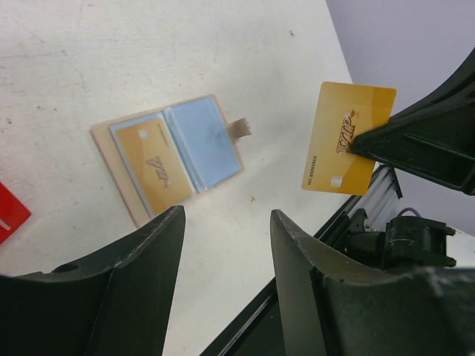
Question: so is the gold credit card at pixel column 154, row 161 left of the tool tip or what
Answer: Yep.

Question: How far forward, along the gripper's axis, is the gold credit card at pixel column 154, row 161 from the tips of the jaws? Report lengths in centimetres. Digits only.
Answer: 11.4

